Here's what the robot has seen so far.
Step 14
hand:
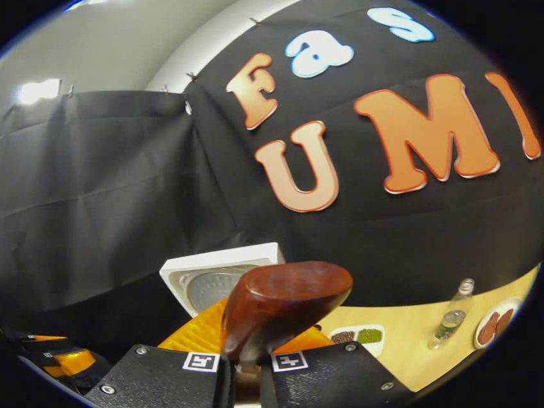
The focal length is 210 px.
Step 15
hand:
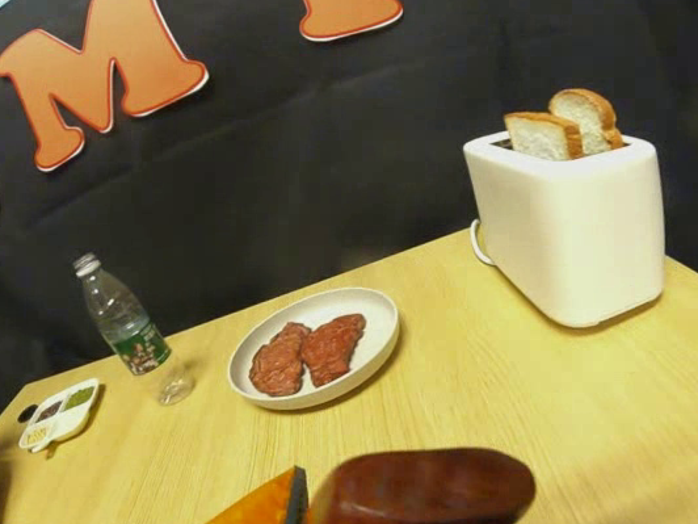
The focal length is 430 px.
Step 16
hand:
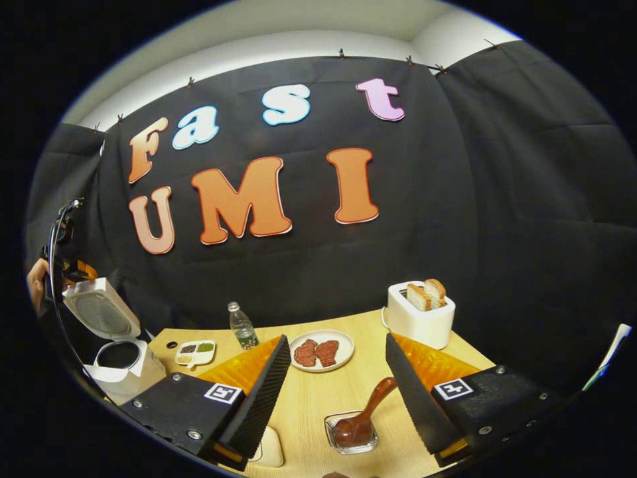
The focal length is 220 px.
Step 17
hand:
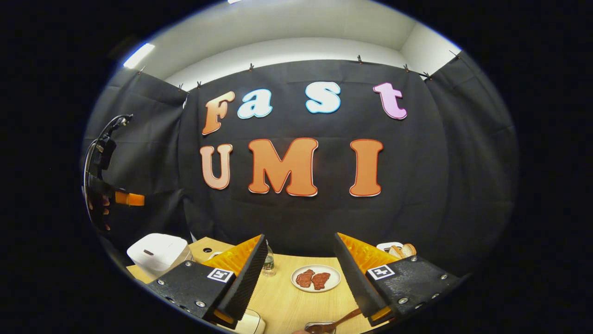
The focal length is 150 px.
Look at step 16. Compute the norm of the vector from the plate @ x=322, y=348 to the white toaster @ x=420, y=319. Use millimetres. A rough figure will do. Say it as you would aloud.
Three hundred nine millimetres

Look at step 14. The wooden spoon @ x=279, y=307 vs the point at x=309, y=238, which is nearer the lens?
The wooden spoon @ x=279, y=307

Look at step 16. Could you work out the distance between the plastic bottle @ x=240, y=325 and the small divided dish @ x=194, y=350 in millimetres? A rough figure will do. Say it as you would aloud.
Three hundred nineteen millimetres

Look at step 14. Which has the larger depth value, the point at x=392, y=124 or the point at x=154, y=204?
The point at x=154, y=204

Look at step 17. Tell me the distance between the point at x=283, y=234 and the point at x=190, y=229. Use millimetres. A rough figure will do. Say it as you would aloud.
Nine hundred forty-two millimetres

